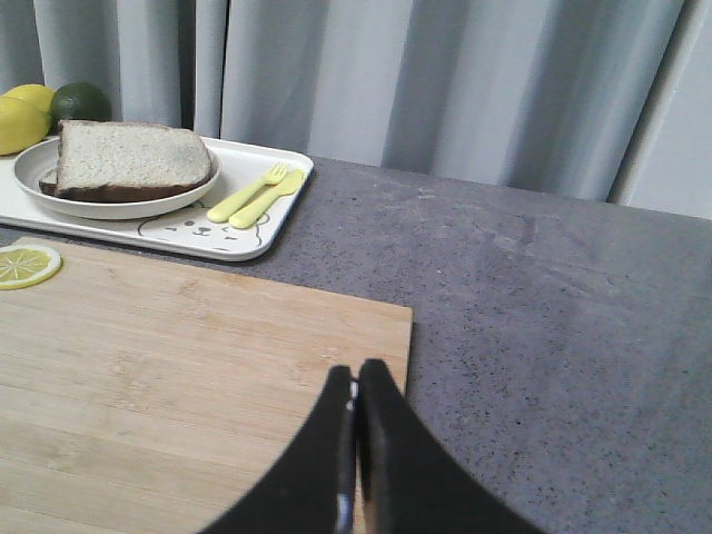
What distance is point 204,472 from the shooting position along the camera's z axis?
0.28m

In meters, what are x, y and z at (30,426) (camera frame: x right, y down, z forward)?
(-0.173, 0.093, 0.297)

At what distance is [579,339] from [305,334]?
0.747ft

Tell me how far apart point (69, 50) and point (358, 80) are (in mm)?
391

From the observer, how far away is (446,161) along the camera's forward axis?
2.485 feet

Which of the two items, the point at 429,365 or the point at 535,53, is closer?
the point at 429,365

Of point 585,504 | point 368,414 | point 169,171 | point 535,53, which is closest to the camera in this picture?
point 368,414

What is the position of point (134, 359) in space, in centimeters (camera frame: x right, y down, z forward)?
(-13.8, 6.7, 34.8)

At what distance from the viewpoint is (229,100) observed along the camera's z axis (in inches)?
28.70

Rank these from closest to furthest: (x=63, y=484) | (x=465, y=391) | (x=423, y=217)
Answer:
(x=63, y=484), (x=465, y=391), (x=423, y=217)

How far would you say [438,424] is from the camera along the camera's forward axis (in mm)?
352

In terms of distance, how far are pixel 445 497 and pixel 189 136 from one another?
1.858ft

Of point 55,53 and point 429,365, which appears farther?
point 55,53

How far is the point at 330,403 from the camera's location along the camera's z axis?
0.09 metres

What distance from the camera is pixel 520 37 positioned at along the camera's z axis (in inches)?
25.94

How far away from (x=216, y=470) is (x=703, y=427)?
32.5cm

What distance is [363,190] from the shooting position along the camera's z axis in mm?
660

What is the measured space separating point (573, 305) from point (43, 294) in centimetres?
42.9

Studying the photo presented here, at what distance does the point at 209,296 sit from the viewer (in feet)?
1.35

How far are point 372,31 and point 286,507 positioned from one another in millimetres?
686

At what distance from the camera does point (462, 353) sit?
16.42 inches

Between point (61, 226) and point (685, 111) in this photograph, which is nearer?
point (61, 226)

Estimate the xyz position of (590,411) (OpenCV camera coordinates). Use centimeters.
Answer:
(16.3, 10.8, 38.0)
